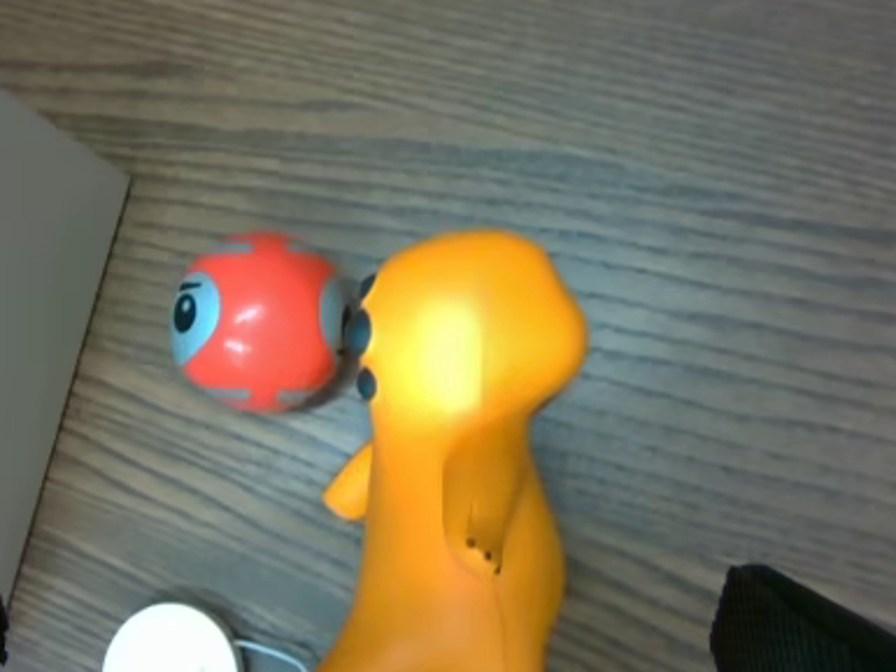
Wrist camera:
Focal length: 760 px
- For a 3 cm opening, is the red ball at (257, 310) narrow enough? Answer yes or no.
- No
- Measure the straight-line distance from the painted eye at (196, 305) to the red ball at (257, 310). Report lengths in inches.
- 0.8 in
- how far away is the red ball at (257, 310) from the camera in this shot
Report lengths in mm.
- 226 mm
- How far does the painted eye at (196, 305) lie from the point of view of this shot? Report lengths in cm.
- 22.9 cm
